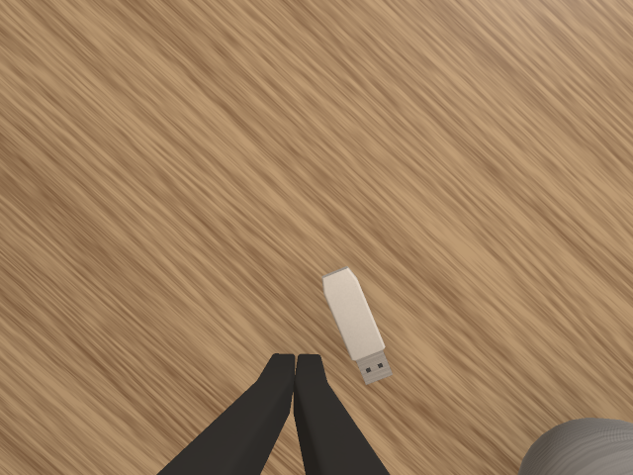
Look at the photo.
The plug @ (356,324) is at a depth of 6.1 in.
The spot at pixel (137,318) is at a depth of 6.6 in.
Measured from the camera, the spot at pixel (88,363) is 6.7 in away.
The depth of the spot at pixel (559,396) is 6.4 in.
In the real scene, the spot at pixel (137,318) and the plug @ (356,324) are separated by 3.7 in, point to point.
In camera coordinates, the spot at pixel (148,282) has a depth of 6.5 in.
